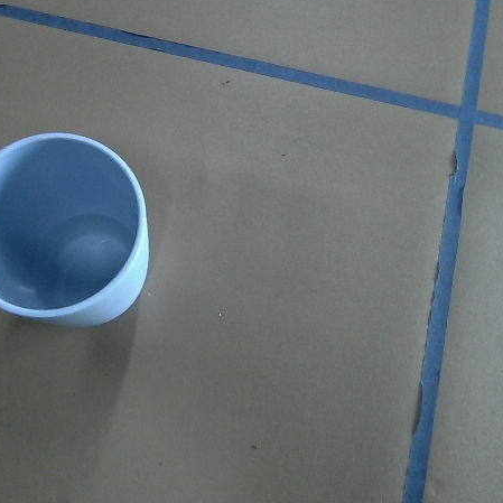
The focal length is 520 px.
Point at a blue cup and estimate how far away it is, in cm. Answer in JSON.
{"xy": [52, 227], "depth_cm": 30.1}
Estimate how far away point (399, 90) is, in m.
0.346
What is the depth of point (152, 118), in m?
0.344
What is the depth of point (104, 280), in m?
0.302
